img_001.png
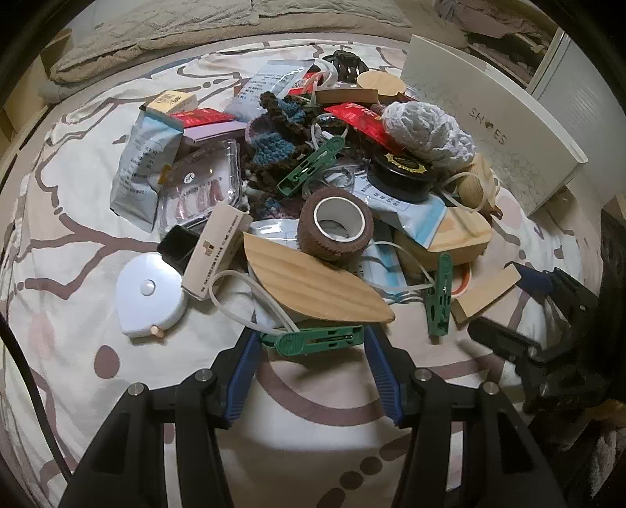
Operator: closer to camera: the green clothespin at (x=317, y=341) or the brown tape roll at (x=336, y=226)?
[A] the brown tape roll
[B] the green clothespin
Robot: [B] the green clothespin
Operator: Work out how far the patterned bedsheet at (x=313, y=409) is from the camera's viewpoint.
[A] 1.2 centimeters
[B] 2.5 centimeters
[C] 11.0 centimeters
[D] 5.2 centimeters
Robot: [C] 11.0 centimeters
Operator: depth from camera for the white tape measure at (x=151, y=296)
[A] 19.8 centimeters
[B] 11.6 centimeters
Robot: [B] 11.6 centimeters
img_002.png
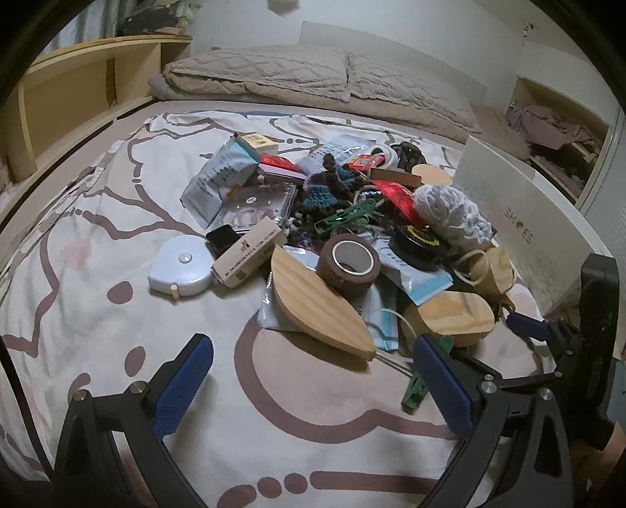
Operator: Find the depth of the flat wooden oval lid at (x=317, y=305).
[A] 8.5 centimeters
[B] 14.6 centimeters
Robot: [B] 14.6 centimeters
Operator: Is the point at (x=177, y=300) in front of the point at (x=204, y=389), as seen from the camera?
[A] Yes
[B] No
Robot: [B] No
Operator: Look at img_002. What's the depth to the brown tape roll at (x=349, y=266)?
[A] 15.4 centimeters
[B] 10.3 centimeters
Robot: [A] 15.4 centimeters
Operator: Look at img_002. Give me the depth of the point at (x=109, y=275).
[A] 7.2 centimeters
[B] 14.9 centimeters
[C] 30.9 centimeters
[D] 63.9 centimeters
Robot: [B] 14.9 centimeters
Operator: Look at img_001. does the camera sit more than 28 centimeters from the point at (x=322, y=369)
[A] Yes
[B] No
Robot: [B] No
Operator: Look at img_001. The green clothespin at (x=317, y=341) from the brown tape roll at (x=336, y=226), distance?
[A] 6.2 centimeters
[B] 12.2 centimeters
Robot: [A] 6.2 centimeters
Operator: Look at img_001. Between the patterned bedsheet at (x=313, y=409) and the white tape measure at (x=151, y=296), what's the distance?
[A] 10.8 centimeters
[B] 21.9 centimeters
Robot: [A] 10.8 centimeters
